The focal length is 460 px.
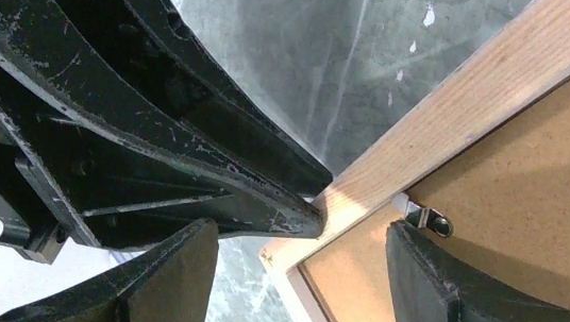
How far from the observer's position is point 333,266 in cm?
18.9

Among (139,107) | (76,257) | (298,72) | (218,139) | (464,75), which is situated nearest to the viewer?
(464,75)

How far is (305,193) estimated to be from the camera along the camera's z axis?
0.557 ft

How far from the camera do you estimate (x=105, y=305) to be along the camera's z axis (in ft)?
0.26

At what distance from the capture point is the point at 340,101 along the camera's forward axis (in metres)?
0.17

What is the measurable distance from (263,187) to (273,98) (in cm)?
6.6

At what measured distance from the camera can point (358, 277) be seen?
17.8 centimetres

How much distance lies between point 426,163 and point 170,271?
0.07m

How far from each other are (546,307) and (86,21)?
140 mm

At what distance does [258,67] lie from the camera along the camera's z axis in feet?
0.68

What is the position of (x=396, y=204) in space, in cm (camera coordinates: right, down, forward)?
(3.6, 1.4, 14.6)

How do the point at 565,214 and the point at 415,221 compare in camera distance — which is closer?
the point at 565,214

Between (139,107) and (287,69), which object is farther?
(287,69)

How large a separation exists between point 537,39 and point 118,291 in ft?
0.31

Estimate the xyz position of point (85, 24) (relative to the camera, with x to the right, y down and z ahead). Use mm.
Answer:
(-59, -40, 142)

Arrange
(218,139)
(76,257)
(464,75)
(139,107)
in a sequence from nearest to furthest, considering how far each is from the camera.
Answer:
1. (464,75)
2. (139,107)
3. (218,139)
4. (76,257)

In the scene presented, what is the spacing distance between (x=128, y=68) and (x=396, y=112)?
0.09 meters

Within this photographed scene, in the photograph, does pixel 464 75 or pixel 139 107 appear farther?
pixel 139 107

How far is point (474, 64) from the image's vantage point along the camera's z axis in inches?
3.93

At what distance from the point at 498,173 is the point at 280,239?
10.7cm

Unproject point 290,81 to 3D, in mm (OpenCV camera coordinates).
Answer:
(3, -33, 191)

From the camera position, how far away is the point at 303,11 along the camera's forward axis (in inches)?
6.73

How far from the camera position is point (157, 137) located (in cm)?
13.2
